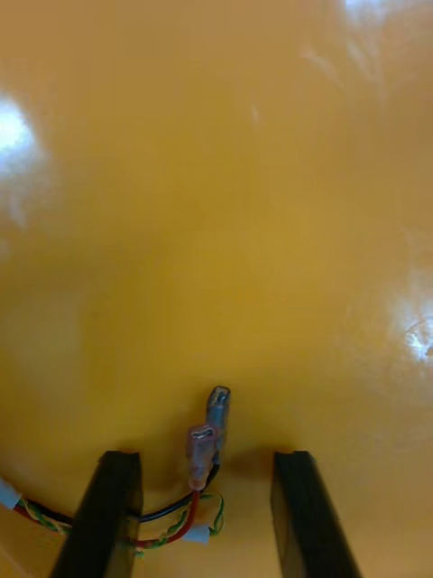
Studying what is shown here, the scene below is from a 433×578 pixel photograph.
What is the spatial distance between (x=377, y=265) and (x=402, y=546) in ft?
0.341

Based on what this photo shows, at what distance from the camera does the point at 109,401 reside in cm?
9.6

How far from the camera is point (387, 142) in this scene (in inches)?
2.80

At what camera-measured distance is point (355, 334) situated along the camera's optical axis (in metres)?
0.088

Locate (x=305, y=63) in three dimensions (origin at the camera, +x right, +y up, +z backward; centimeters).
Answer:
(1.8, 4.2, -6.6)

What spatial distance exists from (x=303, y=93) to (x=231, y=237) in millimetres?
31

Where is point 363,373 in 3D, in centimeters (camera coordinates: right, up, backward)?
(4.0, -2.2, -9.2)

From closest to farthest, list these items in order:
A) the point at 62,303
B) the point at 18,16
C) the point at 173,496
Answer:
the point at 18,16 < the point at 62,303 < the point at 173,496

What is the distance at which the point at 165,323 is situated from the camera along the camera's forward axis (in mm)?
87

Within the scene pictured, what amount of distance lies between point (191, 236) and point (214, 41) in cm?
3.7

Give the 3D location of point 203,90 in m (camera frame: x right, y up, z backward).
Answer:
(-0.001, 0.038, -0.068)

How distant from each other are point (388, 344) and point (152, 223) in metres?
0.065

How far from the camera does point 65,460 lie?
4.09 inches

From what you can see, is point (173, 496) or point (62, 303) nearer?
point (62, 303)

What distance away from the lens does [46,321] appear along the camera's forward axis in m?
0.086

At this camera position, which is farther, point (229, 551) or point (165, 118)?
point (229, 551)

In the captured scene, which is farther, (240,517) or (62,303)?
(240,517)

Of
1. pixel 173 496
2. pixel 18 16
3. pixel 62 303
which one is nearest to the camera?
pixel 18 16

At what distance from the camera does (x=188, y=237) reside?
0.258ft

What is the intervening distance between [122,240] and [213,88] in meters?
0.036

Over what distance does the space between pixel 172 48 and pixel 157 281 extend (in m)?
0.046

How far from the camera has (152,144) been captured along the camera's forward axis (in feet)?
0.234

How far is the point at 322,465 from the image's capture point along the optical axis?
105 mm
